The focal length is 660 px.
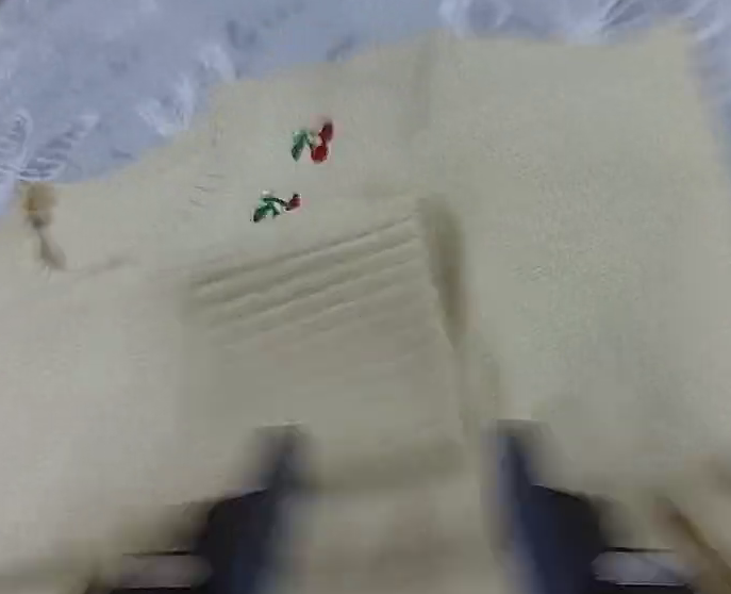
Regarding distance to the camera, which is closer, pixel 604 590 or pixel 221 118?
pixel 604 590

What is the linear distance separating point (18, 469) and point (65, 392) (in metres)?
0.045

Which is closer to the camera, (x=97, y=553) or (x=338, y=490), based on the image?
(x=338, y=490)

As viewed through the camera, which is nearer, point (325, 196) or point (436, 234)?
point (436, 234)

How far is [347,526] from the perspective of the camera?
0.622 ft

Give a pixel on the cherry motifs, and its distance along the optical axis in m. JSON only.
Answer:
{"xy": [313, 144], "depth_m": 0.287}

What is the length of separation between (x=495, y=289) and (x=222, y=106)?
0.647ft

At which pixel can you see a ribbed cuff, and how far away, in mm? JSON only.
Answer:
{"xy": [321, 293], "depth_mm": 239}

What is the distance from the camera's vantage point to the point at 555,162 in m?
0.225

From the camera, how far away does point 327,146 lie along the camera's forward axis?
0.282m

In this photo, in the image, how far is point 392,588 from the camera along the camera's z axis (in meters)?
0.173

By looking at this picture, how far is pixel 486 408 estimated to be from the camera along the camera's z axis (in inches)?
7.57

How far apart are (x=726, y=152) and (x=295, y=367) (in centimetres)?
16.7

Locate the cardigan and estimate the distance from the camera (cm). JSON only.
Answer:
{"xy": [609, 250], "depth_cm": 20.0}

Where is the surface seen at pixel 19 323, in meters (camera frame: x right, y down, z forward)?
(-0.190, 0.015, 0.327)

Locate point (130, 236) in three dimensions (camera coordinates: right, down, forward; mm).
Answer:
(-118, -30, 316)

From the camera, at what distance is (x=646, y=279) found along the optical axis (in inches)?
7.46

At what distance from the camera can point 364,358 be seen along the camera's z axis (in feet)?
0.718

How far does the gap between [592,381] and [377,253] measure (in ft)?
0.298

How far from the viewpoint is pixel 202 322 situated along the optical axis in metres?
0.261
